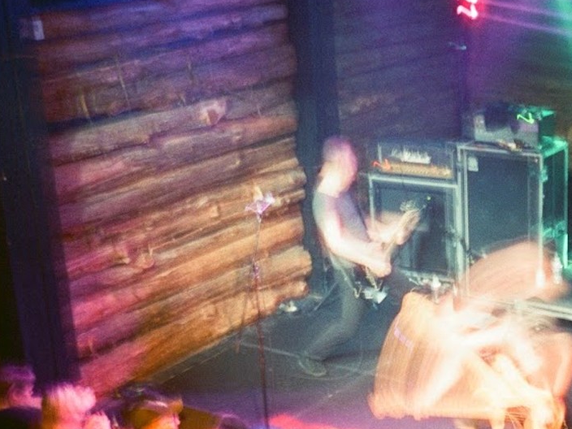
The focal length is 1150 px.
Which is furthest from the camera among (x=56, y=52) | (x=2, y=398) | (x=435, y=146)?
(x=435, y=146)

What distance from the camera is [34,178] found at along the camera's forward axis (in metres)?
7.74

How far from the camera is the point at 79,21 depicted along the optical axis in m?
8.11

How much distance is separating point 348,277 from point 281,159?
2.05 m

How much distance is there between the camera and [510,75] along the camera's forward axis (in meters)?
11.4

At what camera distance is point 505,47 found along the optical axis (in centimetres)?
1138

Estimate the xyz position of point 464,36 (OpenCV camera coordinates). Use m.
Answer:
(1.80, -1.80, 11.58)

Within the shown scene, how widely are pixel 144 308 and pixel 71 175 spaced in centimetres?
126

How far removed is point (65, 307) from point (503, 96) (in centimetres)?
535

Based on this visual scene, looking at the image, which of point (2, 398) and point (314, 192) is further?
point (314, 192)

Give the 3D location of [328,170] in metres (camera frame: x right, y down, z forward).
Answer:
(0.30, -0.30, 7.98)

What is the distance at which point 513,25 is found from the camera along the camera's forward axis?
11260mm

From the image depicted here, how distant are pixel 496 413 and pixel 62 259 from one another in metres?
3.37

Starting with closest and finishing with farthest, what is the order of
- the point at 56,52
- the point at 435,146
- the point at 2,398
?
1. the point at 2,398
2. the point at 56,52
3. the point at 435,146

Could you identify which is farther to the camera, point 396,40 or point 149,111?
point 396,40

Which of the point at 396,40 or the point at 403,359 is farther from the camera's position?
the point at 396,40

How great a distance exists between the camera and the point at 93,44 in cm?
826

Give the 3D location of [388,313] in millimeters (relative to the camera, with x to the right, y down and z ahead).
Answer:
(864, 831, 9642)

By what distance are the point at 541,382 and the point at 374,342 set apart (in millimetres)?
2868

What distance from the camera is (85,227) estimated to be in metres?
8.36

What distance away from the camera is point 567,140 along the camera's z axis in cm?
1112

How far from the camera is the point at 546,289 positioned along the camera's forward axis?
9447mm

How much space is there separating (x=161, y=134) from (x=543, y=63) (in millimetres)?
4209
